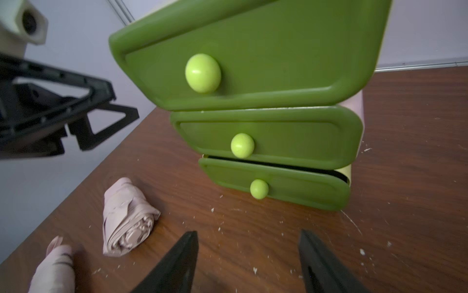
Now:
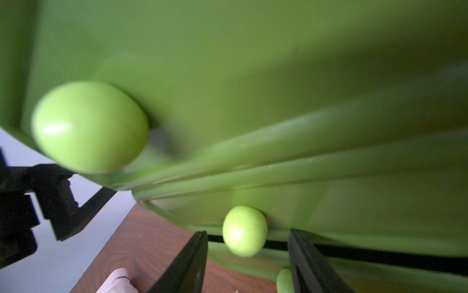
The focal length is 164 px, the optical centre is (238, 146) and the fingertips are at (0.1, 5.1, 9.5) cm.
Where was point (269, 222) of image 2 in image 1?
[255, 146]
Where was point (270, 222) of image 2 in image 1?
[256, 146]
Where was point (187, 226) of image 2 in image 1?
[197, 148]
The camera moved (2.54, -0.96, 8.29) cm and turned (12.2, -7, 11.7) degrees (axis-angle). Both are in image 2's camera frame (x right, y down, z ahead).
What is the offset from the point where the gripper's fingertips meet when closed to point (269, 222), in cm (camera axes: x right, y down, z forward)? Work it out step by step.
Match in image 1: (255, 146)
Lens distortion: small, but non-square pixels can throw off triangulation
Estimated depth: about 8.9 cm
Right of the camera: about 1.7 cm
Down from the camera: about 3.8 cm
Offset = (right, down, depth) - fingertips = (1.7, 3.8, 8.9) - (0.1, 5.1, 9.5) = (1.6, -1.3, -0.6) cm
Between the fingers? maybe
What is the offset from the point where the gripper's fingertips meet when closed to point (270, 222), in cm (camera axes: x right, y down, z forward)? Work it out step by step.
Match in image 1: (256, 146)
Lens distortion: small, but non-square pixels can throw off triangulation
Estimated depth: about 8.8 cm
Right of the camera: about 1.7 cm
Down from the camera: about 3.8 cm
Offset = (right, down, depth) - fingertips = (1.7, 3.8, 8.8) - (0.1, 5.1, 9.5) = (1.6, -1.3, -0.7) cm
Between the fingers? maybe
